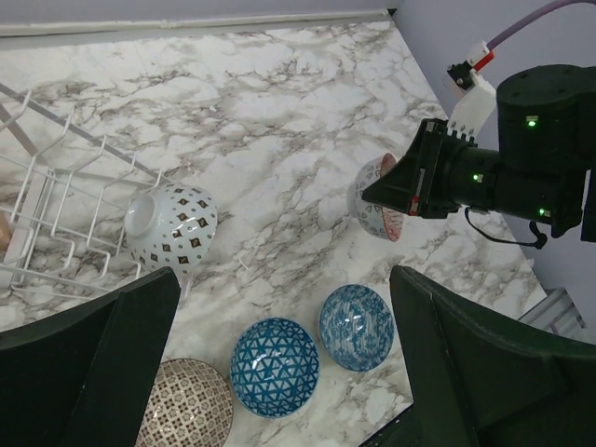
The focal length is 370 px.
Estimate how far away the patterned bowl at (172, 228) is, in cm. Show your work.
True size ≈ 9.6 cm
Edges: (124, 218), (212, 238)
Size in pixels = √((212 − 124)² + (238 − 218)²) = 90 px
Distance from the camera = focal length × true size ÷ size in pixels = 370 × 9.6 ÷ 90 = 39.5 cm
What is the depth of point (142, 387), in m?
0.12
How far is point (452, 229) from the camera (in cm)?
71.3
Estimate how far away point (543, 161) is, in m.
0.27
